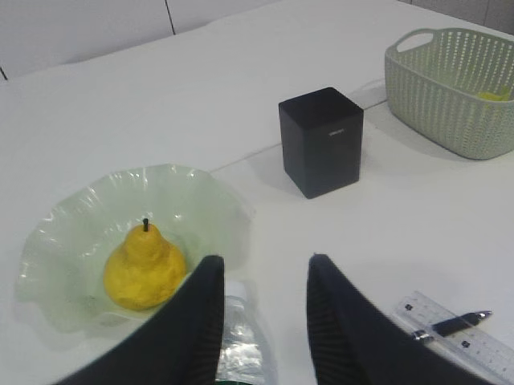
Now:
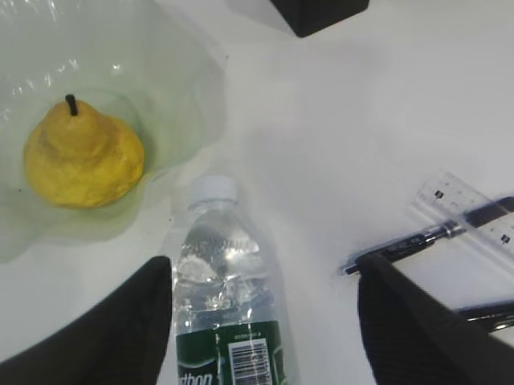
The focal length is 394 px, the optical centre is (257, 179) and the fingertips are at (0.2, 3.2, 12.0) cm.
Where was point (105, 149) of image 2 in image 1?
[160, 258]
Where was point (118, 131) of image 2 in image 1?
[170, 248]
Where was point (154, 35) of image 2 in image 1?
[206, 193]
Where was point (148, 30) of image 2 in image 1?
[202, 191]
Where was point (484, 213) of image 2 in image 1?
[449, 325]
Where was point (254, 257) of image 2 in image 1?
[256, 350]
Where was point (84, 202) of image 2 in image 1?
[136, 298]
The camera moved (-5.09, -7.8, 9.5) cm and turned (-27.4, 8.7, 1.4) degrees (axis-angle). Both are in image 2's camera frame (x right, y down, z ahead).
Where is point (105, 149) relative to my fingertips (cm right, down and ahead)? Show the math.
In image 1: (160, 258)
Lens distortion: small
With the camera's turn undone = (160, 258) rotated by (27.4, -8.7, -1.4) degrees = (90, 68)
Disparity in y = 68 - 149 = -81 px
Pixels from centre = 68 - 179 = -111 px
Depth = (focal length * move down - pixels from centre * move ahead) / disparity = (394 * (-7.8) - (-111) * 9.5) / (-81) = (-3073.2 - (-1054.5)) / (-81) = -2018.7 / (-81) = 24.9 cm
Right of the camera = (x - centre x) * depth / focal length = (105 - 257) * 24.9 / 394 = -9.6 cm
Down from the camera = (y - centre y) * depth / focal length = (149 - 179) * 24.9 / 394 = -1.9 cm
Offset = (right, down, depth) - fingertips = (-9.6, -1.9, 24.9) - (0.2, 3.2, 12.0) = (-9.8, -5.1, 12.9) cm
Would the fingertips close on that exact spot? no
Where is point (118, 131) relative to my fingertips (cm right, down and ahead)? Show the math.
In image 1: (170, 248)
Lens distortion: small
With the camera's turn undone = (170, 248) rotated by (27.4, -8.7, -1.4) degrees = (99, 56)
Disparity in y = 56 - 131 = -75 px
Pixels from centre = 56 - 179 = -123 px
Depth = (focal length * move down - pixels from centre * move ahead) / disparity = (394 * (-7.8) - (-123) * 9.5) / (-75) = (-3073.2 - (-1168.5)) / (-75) = -1904.7 / (-75) = 25.4 cm
Right of the camera = (x - centre x) * depth / focal length = (118 - 257) * 25.4 / 394 = -9.0 cm
Down from the camera = (y - centre y) * depth / focal length = (131 - 179) * 25.4 / 394 = -3.1 cm
Offset = (right, down, depth) - fingertips = (-9.0, -3.1, 25.4) - (0.2, 3.2, 12.0) = (-9.2, -6.3, 13.4) cm
Would the fingertips close on that exact spot? no
